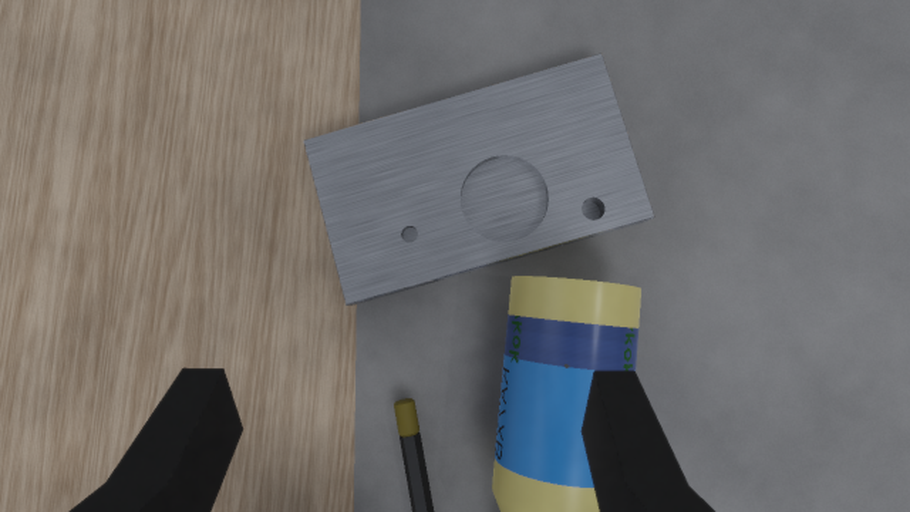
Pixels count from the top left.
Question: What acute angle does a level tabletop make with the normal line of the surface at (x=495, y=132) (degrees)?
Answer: 90°.

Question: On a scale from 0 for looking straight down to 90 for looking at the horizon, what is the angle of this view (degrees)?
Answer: 6°.

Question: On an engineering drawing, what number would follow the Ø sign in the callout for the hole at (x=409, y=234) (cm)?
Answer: 0.7 cm.

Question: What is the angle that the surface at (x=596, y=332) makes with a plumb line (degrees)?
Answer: 79°.

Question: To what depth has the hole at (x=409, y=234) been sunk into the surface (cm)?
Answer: 0.5 cm.

